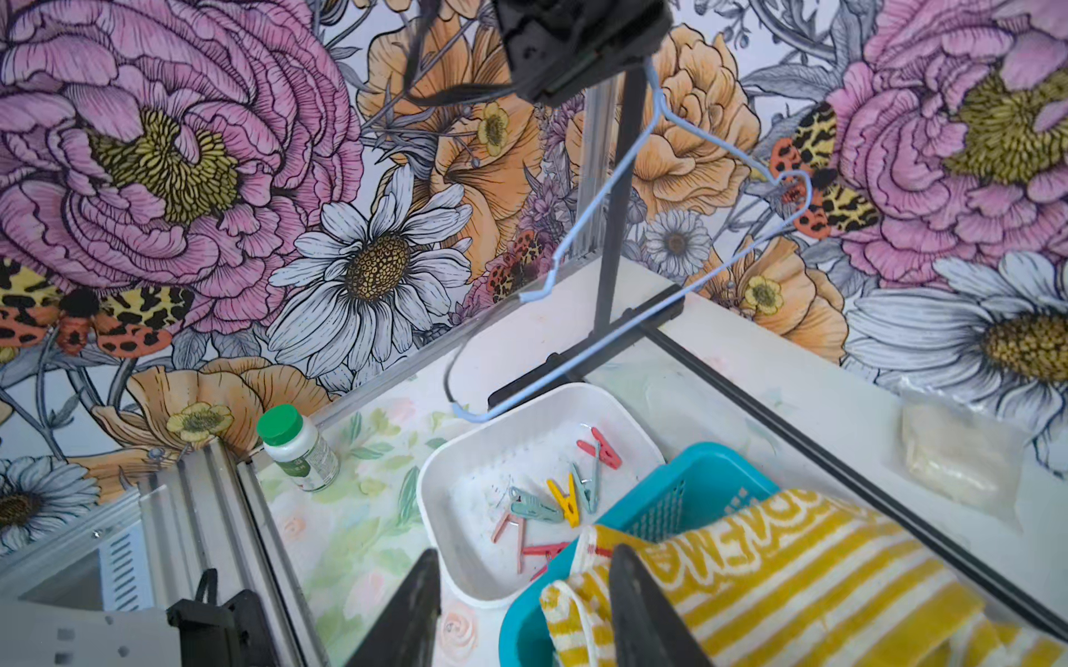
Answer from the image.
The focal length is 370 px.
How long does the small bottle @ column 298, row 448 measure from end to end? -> About 0.106m
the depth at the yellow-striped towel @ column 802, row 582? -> About 0.270m
